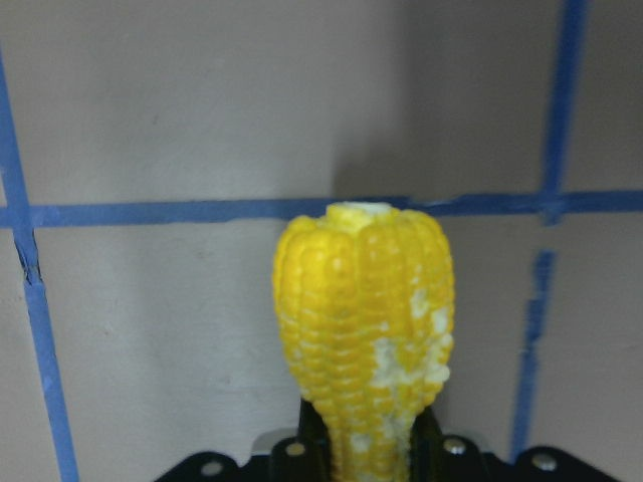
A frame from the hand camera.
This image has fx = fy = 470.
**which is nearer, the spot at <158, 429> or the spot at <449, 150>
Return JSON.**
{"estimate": "spot at <449, 150>"}

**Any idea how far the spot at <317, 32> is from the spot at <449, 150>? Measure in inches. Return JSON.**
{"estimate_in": 2.9}

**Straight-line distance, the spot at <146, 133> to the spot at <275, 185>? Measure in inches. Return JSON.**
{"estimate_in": 2.3}

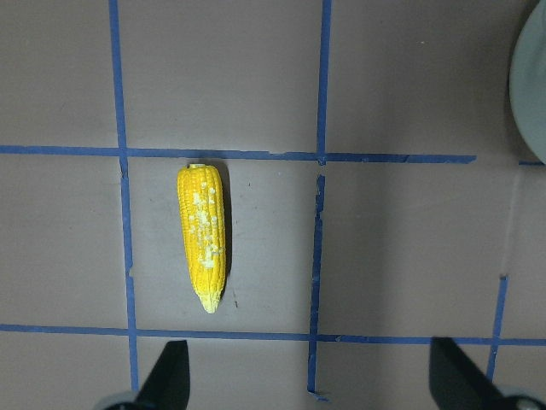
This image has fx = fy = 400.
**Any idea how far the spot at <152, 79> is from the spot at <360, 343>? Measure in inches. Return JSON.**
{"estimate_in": 16.5}

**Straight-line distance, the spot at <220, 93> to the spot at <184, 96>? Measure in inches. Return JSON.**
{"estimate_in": 1.6}

